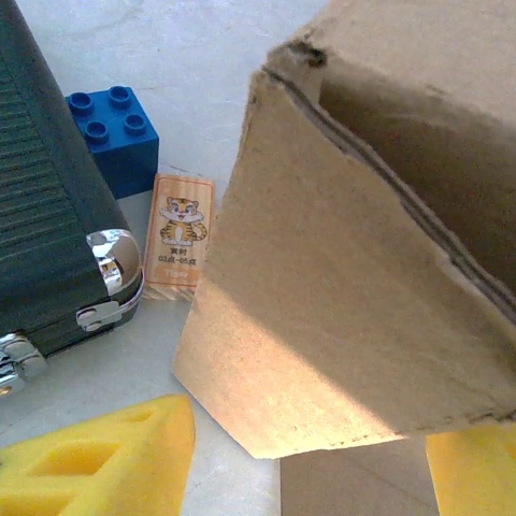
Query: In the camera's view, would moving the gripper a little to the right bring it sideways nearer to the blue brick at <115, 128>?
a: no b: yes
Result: a
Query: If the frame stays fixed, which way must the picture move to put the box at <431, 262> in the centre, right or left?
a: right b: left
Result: b
